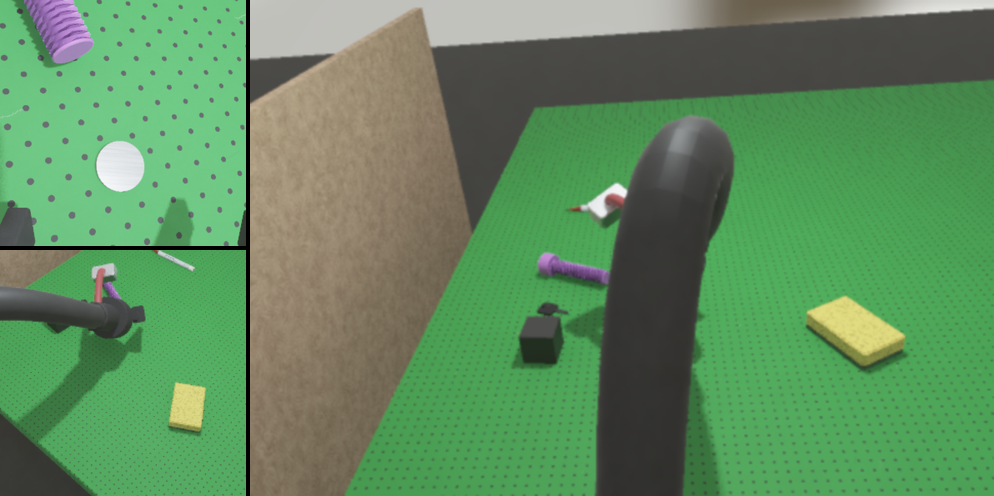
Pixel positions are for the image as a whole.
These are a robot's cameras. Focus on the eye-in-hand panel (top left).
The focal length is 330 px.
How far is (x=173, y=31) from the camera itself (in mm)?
178

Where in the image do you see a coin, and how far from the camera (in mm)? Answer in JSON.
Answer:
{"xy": [119, 166], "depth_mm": 149}

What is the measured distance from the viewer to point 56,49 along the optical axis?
13.5 centimetres

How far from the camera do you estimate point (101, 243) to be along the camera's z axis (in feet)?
0.462

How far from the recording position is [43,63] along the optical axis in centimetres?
15.1

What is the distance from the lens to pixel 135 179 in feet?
0.491

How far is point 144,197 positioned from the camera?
151 mm

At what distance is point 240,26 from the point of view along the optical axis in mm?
193
